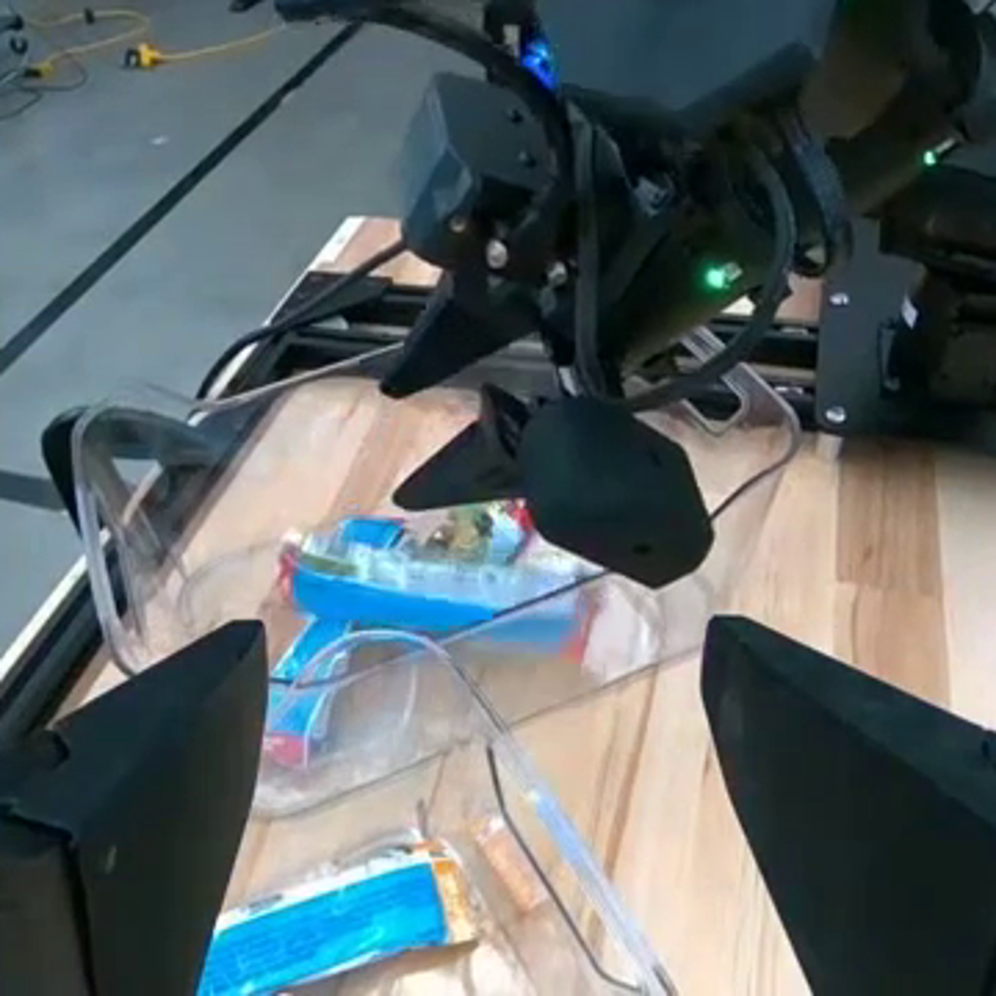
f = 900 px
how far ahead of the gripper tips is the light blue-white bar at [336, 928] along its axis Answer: ~0.128 m
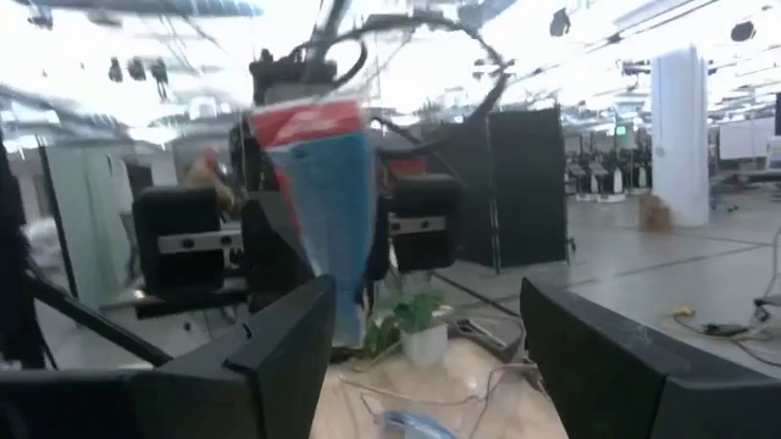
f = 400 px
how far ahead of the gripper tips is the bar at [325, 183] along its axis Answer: ~0.035 m
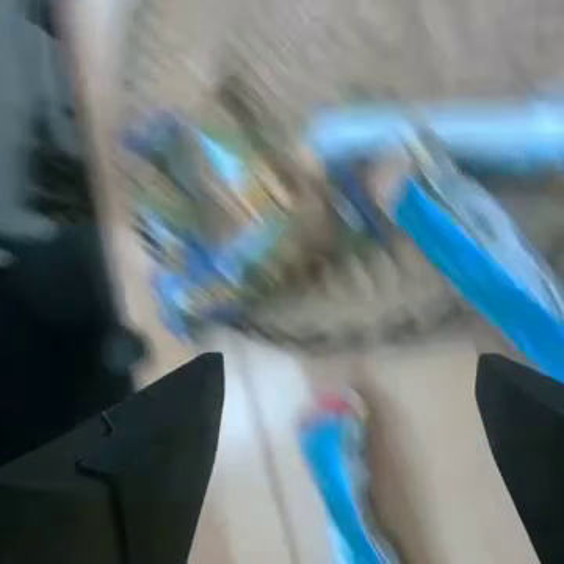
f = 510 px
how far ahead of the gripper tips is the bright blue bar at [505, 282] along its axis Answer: ~0.083 m
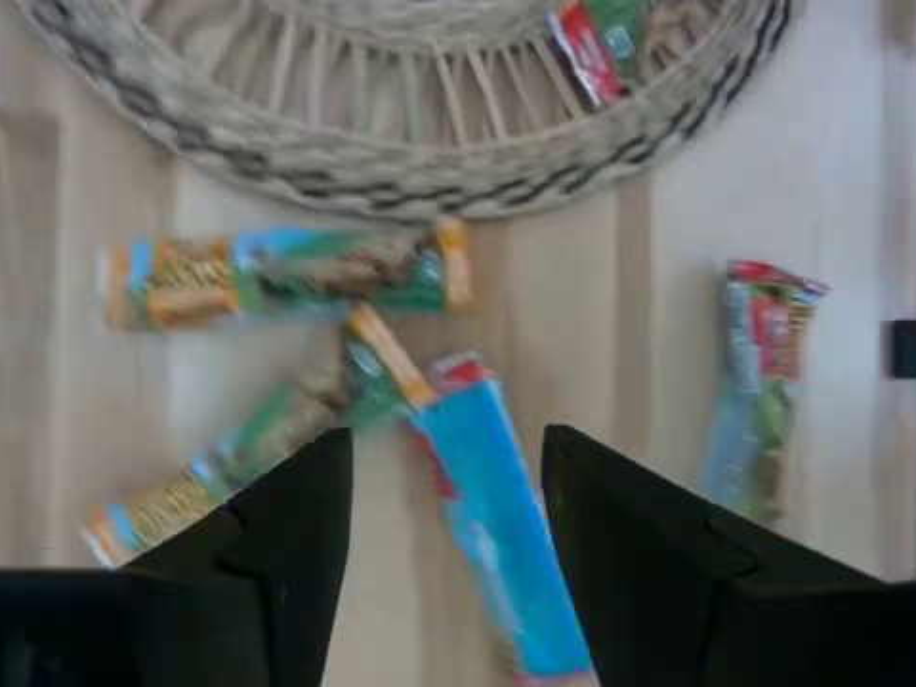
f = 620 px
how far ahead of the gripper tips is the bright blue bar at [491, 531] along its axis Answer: ~0.103 m
